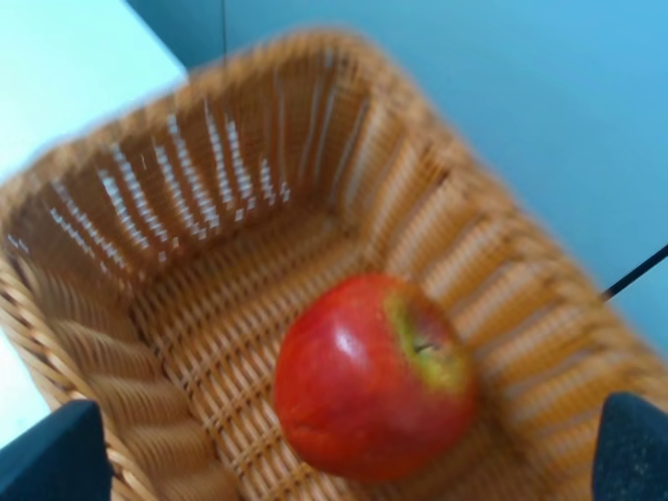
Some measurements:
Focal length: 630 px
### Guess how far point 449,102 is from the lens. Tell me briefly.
441 millimetres from the camera.

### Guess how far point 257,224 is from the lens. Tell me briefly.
368 millimetres from the camera.

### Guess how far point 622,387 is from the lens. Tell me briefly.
282 millimetres from the camera.

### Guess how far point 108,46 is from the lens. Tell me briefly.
415 millimetres from the camera.

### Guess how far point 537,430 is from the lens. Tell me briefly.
319 millimetres from the camera.

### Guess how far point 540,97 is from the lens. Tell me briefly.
385 millimetres from the camera.

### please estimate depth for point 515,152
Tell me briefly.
Somewhere near 414 millimetres.

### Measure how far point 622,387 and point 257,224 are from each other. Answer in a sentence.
It's about 206 millimetres.

